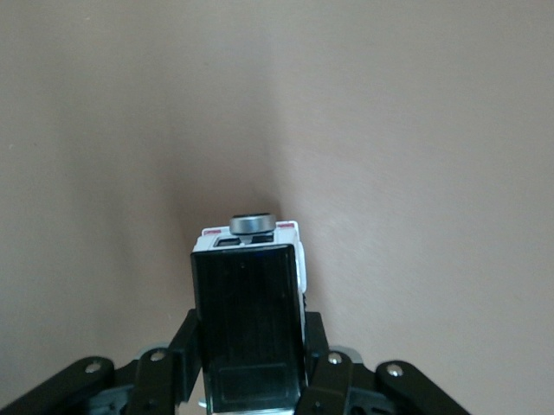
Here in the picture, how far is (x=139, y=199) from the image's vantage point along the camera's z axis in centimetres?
20.0

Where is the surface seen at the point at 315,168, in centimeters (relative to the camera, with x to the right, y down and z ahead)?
(2.2, -2.4, 20.2)

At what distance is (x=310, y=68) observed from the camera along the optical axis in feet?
0.654

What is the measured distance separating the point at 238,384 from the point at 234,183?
0.356ft

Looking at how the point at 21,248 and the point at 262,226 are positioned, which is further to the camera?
the point at 21,248

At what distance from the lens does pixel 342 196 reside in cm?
20.3

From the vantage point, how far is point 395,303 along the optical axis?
0.675 feet

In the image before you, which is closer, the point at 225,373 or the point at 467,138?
the point at 225,373

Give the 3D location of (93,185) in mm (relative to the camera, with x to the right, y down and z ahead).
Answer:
(-111, -14, 199)

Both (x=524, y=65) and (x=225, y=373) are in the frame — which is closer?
(x=225, y=373)

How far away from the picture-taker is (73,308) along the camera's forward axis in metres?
0.202

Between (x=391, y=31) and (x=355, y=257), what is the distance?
13.8 centimetres

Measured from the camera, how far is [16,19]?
195 mm

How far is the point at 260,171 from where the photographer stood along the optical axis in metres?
0.201

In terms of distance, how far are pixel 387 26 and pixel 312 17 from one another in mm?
45

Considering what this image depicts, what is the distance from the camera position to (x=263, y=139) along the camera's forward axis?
200 millimetres

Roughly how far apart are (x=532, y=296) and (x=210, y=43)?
9.91 inches
